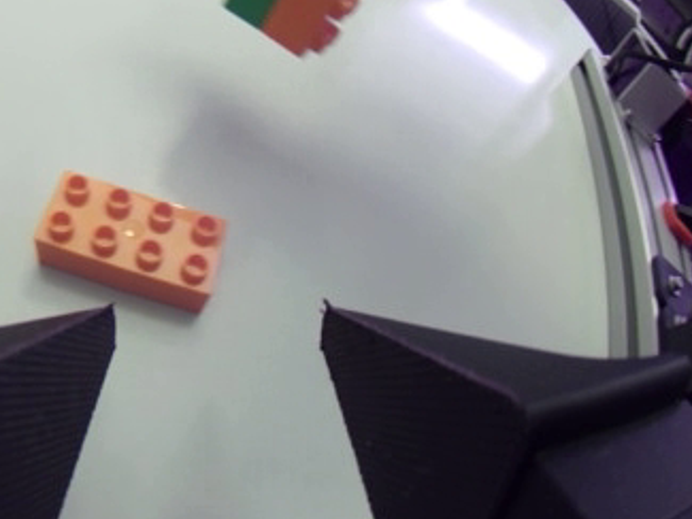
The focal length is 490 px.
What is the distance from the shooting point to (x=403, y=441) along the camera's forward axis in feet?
0.287

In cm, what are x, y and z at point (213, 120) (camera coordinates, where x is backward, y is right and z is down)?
(-21.4, -6.1, -6.5)

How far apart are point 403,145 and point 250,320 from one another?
0.461 feet

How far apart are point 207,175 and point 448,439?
0.160 meters

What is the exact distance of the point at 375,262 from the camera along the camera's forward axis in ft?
0.716

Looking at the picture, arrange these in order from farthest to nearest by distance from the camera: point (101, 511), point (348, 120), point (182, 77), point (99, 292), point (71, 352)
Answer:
point (348, 120), point (182, 77), point (99, 292), point (101, 511), point (71, 352)

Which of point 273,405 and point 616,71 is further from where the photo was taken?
point 616,71

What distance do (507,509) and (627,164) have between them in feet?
1.120

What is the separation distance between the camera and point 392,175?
0.251 metres

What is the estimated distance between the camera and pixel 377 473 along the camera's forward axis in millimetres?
98

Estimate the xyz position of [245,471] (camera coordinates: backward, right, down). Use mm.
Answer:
(-153, -30, 73)

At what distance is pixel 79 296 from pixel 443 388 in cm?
13.2

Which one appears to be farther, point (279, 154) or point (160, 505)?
point (279, 154)

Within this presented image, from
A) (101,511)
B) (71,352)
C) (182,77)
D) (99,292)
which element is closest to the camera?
(71,352)

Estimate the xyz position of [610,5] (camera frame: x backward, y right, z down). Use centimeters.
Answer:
(-149.0, 110.1, -89.0)

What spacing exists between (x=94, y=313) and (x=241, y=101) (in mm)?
157

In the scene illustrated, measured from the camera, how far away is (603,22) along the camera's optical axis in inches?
60.01

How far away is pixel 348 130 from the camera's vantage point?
0.252m

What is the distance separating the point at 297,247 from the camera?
203mm

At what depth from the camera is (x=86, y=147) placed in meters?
0.177

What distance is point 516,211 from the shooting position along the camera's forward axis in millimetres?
287

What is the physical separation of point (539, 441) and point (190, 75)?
226 millimetres

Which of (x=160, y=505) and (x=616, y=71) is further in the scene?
(x=616, y=71)
